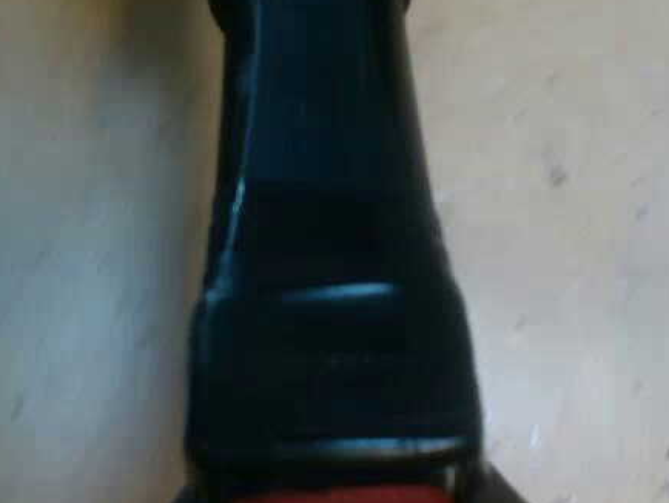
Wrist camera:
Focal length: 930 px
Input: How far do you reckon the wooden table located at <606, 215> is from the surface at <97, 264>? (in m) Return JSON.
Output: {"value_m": 0.129}
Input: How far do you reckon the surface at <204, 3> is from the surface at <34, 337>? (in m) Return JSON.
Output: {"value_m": 0.097}
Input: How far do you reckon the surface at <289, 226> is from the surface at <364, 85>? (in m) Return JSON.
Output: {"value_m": 0.020}
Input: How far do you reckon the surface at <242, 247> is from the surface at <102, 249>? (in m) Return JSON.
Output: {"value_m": 0.145}
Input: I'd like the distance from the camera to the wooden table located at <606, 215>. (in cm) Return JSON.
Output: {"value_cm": 24.5}
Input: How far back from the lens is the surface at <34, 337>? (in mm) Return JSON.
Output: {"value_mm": 222}
